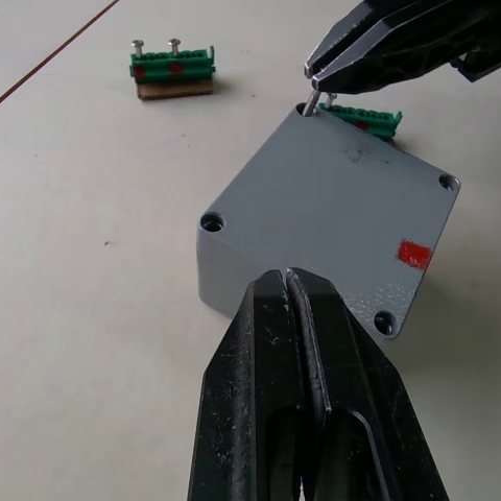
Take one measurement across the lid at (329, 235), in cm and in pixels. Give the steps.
Real size ≈ 7.4 cm
Opposite edges: (222, 191), (423, 275)
Apparent size = √((423 − 222)² + (275 − 191)²) = 218 px
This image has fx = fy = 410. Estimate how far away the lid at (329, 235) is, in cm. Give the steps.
Depth = focal length × real size ÷ apparent size = 410 × 7.4 ÷ 218 = 13.9 cm
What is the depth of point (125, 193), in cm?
20.5
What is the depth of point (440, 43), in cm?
14.5
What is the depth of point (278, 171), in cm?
15.1
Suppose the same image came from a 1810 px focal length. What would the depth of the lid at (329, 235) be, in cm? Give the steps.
Depth = focal length × real size ÷ apparent size = 1810 × 7.4 ÷ 218 = 61.4 cm
